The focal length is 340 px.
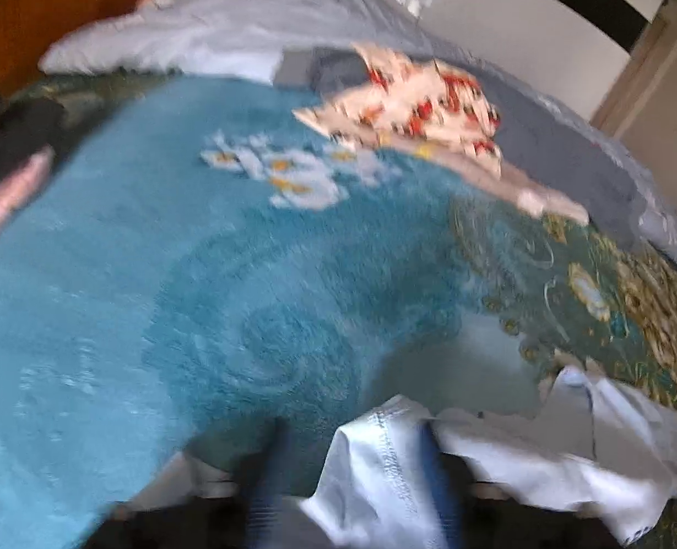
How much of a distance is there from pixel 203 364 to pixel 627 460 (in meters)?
0.329

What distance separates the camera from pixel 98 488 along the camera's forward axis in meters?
0.127

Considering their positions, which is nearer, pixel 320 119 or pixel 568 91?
pixel 320 119

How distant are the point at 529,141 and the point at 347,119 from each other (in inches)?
11.92

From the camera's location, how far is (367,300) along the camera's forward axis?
0.250m

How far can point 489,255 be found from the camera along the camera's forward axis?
321 millimetres

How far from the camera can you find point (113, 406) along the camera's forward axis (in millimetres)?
161

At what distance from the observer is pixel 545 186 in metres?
0.457

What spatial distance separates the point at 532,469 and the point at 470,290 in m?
0.174

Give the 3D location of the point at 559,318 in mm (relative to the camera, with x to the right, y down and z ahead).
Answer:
(223, 35, 288)

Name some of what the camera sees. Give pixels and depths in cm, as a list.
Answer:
- teal plush floral bedspread [150, 280]: 22.5 cm
- grey blanket [564, 130]: 48.9 cm
- pale blue cotton garment [536, 455]: 13.3 cm

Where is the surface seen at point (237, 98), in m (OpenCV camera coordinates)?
(-0.152, -0.276, 0.453)

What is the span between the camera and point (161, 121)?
38.3 centimetres

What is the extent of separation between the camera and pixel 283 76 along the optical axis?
479mm

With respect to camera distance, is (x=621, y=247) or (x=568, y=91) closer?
(x=621, y=247)

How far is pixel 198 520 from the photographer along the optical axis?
0.185 ft

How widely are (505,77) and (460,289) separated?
43.80 inches

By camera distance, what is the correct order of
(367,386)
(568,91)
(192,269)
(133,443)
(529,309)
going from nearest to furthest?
1. (133,443)
2. (367,386)
3. (192,269)
4. (529,309)
5. (568,91)
